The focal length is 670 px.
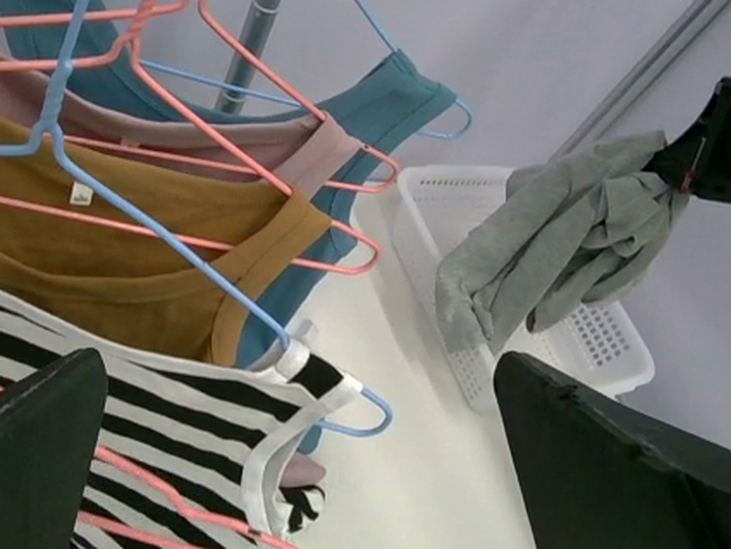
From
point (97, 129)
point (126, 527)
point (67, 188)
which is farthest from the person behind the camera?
point (126, 527)

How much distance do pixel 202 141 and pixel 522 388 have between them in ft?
1.122

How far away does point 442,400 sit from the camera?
0.828m

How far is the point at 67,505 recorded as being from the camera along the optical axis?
11.9 cm

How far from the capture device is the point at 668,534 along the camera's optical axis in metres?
0.082

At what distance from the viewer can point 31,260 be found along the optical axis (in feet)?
1.278

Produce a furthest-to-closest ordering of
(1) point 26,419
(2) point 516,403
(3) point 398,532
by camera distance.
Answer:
1. (3) point 398,532
2. (2) point 516,403
3. (1) point 26,419

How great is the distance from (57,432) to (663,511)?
0.095 metres

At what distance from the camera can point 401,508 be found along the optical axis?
0.718 metres

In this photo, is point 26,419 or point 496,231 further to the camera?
point 496,231

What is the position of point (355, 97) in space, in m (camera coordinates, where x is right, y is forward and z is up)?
(-0.008, 0.504, 0.133)

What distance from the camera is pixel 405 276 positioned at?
36.27 inches

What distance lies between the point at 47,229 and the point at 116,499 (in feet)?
0.627

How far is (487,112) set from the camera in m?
0.975

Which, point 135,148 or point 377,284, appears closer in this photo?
point 135,148

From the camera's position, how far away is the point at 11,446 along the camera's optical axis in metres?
0.096

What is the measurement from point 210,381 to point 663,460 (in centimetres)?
27.7

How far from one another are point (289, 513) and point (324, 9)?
518 millimetres

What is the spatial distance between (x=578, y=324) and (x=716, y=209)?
9.21 inches

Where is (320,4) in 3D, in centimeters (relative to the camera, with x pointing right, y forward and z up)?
(-4.8, 71.5, 29.0)

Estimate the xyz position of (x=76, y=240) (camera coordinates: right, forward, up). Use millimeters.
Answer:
(-173, 389, 21)

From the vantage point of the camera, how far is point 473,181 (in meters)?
0.971
